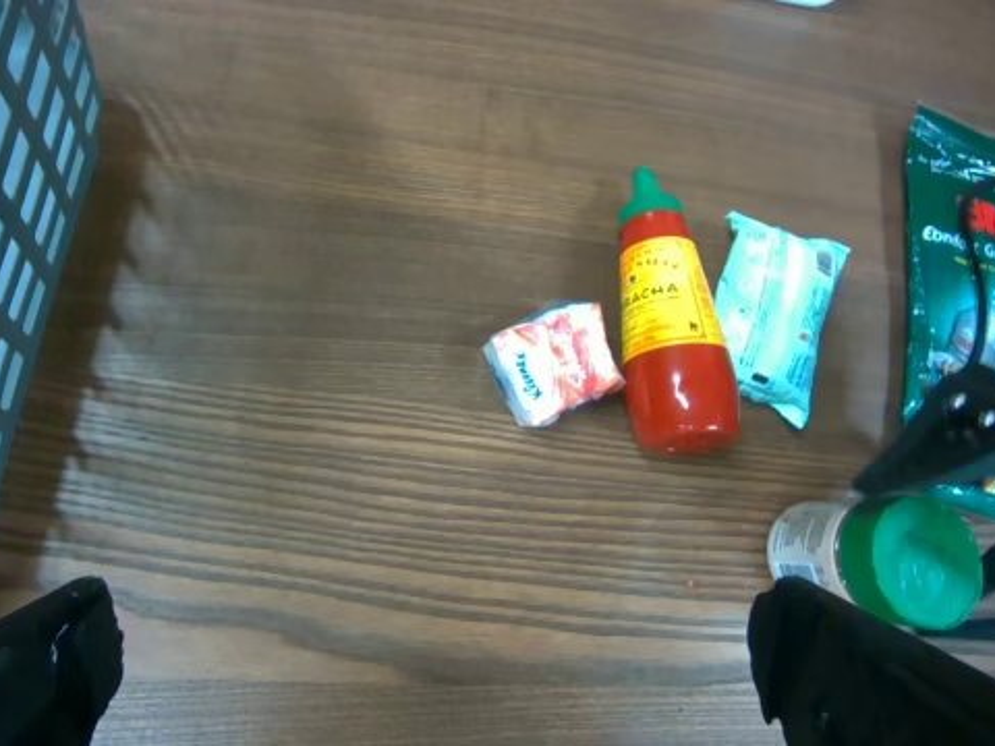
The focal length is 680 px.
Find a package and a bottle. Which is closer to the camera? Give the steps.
Package: at (782, 268), depth: about 41.6 cm
Bottle: at (676, 355), depth: about 36.5 cm
Comparison: 36.5 < 41.6
Closer to the camera: bottle
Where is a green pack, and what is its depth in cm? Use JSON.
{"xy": [956, 156], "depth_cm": 49.7}
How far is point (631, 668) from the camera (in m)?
0.37
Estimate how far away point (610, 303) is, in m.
0.43
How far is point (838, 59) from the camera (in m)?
0.52
